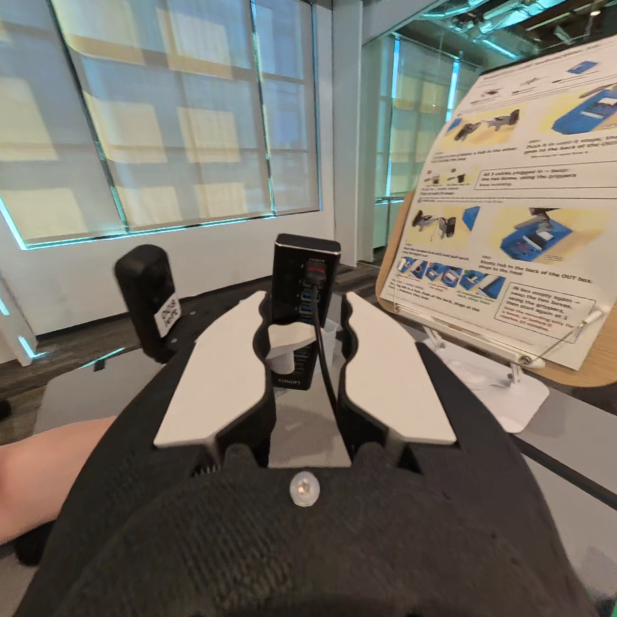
The plug located at (315, 271): less than 30 cm from camera?
yes
How far into the scene is the spot at (491, 329), counting from the camera? Use centimeters.
35.9 cm
Measure the hub located at (290, 283) to the white stand located at (514, 404), straight line. Use centimeters.
45.6 cm
Is the camera closer to the white stand located at (514, 404) than to the hub located at (290, 283)?
no
If you measured straight from the spot at (69, 236) to the plug located at (315, 271) with a ruler, what would you get? Use centimeters.
285.3 cm
Say whether the spot at (69, 236) is located less than 500 cm from the camera that shot this.
yes
Can you tell if the spot at (595, 328) is closer to the camera than the spot at (381, 35)?
yes
